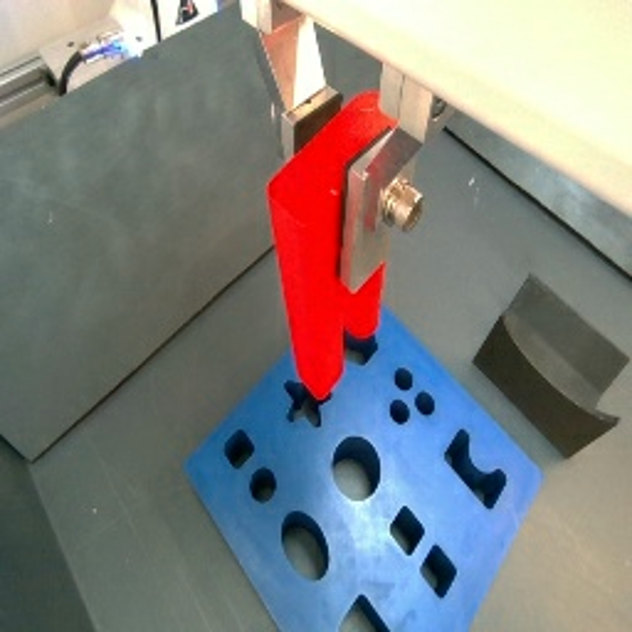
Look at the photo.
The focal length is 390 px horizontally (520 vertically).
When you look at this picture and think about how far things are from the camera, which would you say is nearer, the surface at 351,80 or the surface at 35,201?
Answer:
surface at 35,201
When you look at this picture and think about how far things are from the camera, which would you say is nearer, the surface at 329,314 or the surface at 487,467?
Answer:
surface at 329,314
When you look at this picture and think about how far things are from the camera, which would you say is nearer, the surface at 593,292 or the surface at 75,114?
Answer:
surface at 75,114
